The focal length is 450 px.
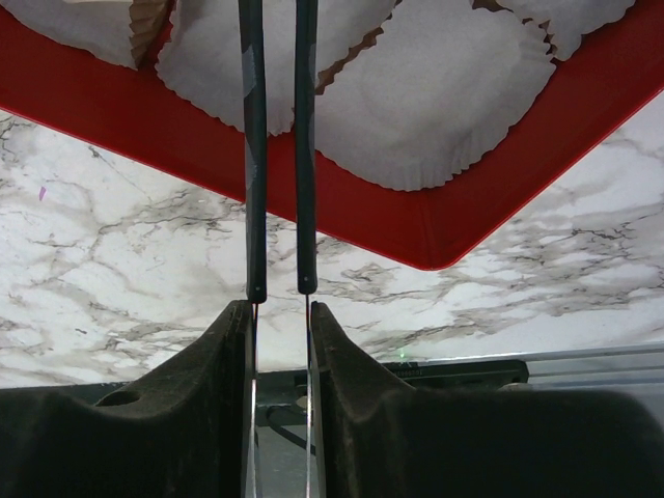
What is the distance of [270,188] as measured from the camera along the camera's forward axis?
172 millimetres

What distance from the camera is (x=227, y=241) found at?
27.0 cm

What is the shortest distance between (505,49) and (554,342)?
0.254m

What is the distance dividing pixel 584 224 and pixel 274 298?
7.65 inches

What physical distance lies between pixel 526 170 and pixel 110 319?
30.9cm

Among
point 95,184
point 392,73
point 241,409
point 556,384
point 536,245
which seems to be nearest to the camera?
point 241,409

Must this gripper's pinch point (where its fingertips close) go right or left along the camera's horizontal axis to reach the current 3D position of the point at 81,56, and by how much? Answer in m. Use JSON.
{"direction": "left", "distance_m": 0.077}

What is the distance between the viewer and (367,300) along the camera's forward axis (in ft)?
1.036

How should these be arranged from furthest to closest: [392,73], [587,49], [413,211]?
[413,211] → [392,73] → [587,49]

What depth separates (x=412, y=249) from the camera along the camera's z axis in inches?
7.43

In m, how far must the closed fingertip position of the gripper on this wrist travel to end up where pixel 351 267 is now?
0.143

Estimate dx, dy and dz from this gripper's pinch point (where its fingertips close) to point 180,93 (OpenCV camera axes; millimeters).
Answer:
(-44, -82, 28)

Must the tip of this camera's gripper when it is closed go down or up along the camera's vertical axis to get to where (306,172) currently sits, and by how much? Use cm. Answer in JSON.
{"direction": "up", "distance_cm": 4.3}

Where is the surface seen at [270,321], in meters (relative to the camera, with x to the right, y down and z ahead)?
(-0.047, 0.054, 0.338)

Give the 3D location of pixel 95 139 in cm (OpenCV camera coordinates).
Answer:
(-7.5, -3.5, 13.8)

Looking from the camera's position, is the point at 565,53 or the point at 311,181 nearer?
the point at 311,181

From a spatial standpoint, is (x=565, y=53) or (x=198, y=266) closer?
(x=565, y=53)

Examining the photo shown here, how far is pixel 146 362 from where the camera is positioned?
1.287 ft

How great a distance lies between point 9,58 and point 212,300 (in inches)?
8.04

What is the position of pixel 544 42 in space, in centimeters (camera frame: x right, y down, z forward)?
(7.4, -7.3, 16.4)

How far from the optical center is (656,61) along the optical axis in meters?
0.132

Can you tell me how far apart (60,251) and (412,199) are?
22.3 cm

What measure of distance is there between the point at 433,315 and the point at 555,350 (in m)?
0.112

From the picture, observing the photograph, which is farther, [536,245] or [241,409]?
[536,245]

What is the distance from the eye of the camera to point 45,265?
28.8 centimetres

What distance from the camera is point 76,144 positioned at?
21.6cm

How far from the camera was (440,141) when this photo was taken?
0.687ft
